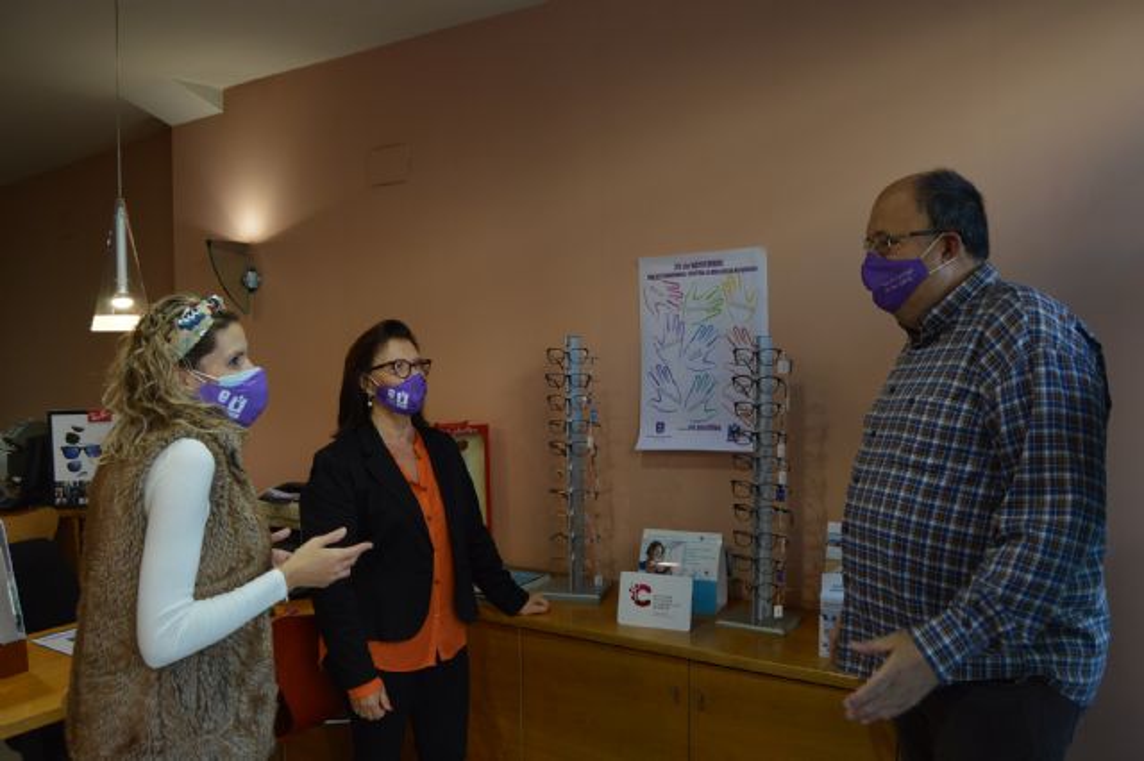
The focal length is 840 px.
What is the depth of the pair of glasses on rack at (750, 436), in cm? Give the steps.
Edges: (727, 435), (788, 439)
Real size ≈ 16.4 cm
Apparent size = √((788 − 727)² + (439 − 435)²) = 61 px
Distance from the camera = focal length × real size ÷ apparent size = 840 × 16.4 ÷ 61 = 225.8 cm
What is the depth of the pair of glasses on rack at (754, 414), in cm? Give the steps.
Edges: (735, 414), (787, 416)
Real size ≈ 13.9 cm
Apparent size = √((787 − 735)² + (416 − 414)²) = 52 px
Distance from the camera = focal length × real size ÷ apparent size = 840 × 13.9 ÷ 52 = 224.5 cm
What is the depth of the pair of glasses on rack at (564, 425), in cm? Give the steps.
Edges: (547, 425), (601, 426)
Real size ≈ 16.4 cm
Apparent size = √((601 − 547)² + (426 − 425)²) = 54 px
Distance from the camera = focal length × real size ÷ apparent size = 840 × 16.4 ÷ 54 = 255.1 cm
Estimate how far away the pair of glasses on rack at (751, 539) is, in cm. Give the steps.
Edges: (733, 537), (787, 543)
Real size ≈ 14.9 cm
Apparent size = √((787 − 733)² + (543 − 537)²) = 54 px
Distance from the camera = focal length × real size ÷ apparent size = 840 × 14.9 ÷ 54 = 231.8 cm
